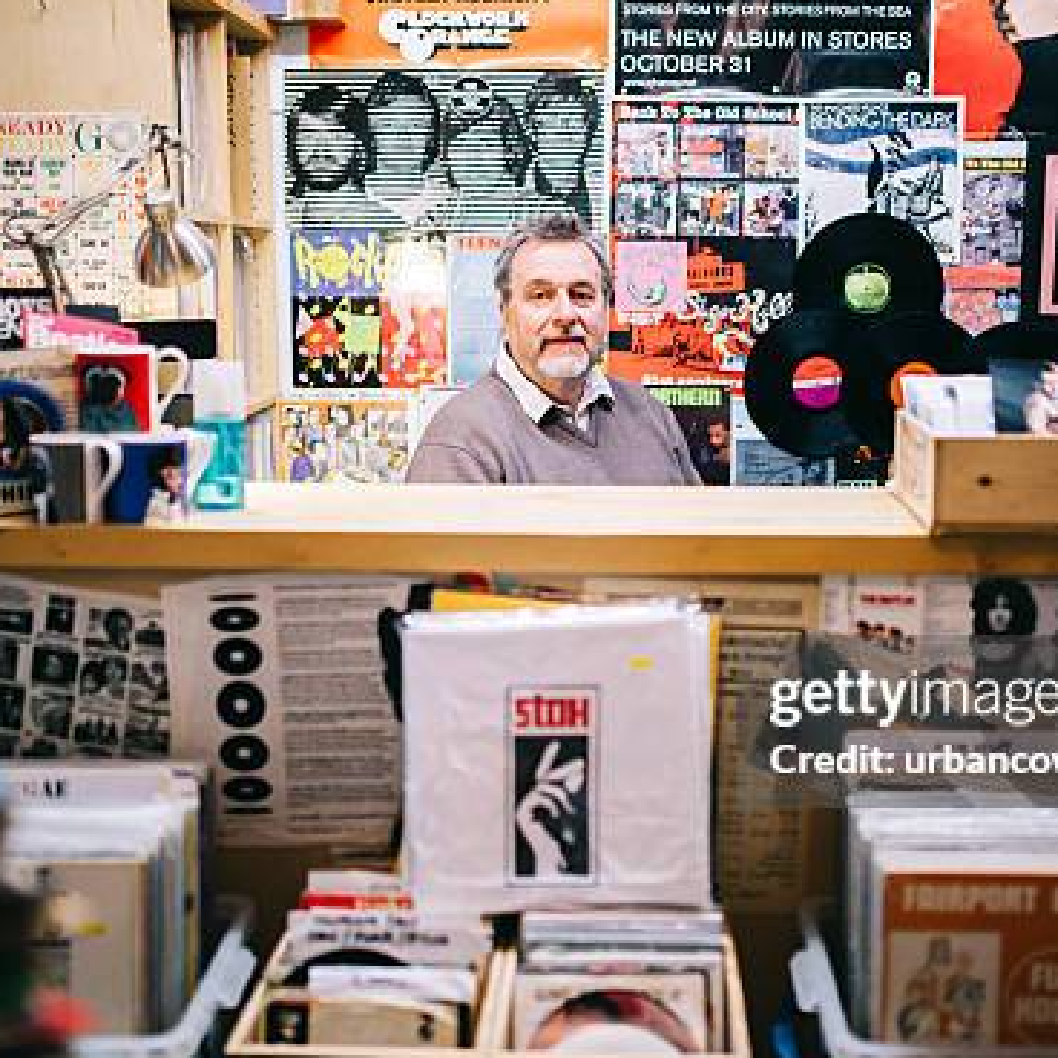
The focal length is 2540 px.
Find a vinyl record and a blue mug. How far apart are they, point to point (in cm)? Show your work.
Vinyl record: at (869, 268), depth: about 499.9 cm
Blue mug: at (156, 475), depth: about 266.3 cm
Gap across the image: about 111.1 cm
Depth gap = 499.9 - 266.3 = 233.6 cm
Straight-line distance = sqrt(gap across the image^2 + depth gap^2) = sqrt(111.1^2 + 233.6^2) = 258.7 cm
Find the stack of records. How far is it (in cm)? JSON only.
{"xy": [1039, 924], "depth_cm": 244.4}
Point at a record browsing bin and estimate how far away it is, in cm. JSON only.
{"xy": [1042, 481], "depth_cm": 261.8}
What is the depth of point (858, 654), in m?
2.66
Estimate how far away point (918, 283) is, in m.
4.98
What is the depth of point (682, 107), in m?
4.99
